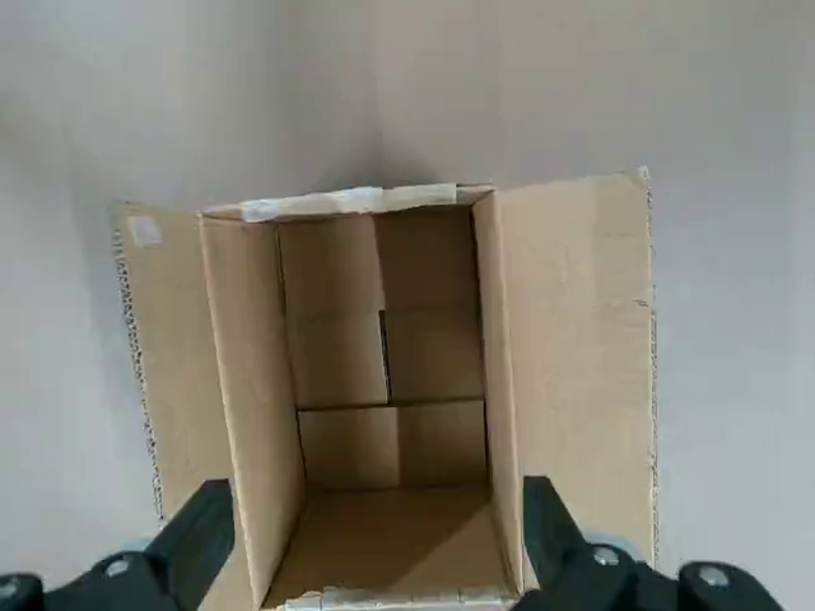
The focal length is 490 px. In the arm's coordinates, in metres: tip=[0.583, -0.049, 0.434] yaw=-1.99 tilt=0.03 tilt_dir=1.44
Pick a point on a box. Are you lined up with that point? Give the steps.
Box: pixel (243, 383)
Going straight down, the gripper lands at: (415, 309)
Error right in the image ≈ -0.146 m
Error up in the image ≈ -0.045 m
Image right, in the arm's axes = (cos(yaw), sin(yaw)) = (cos(-1.99), sin(-1.99)) = (-0.407, -0.913)
Image up, in the arm's axes = (-sin(yaw), cos(yaw)) = (0.913, -0.407)
Move = error right × image right + error up × image up = -0.146 × (-0.407, -0.913) + (-0.045) × (0.913, -0.407) = (0.018, 0.152) m
New position = tip + move = (0.583, -0.049) + (0.018, 0.152) = (0.601, 0.103) m
Distance to move = √(0.018² + 0.152²) = 0.153 m
Lined up (within 0.02 m)? 0.153 ≥ 0.02, so no
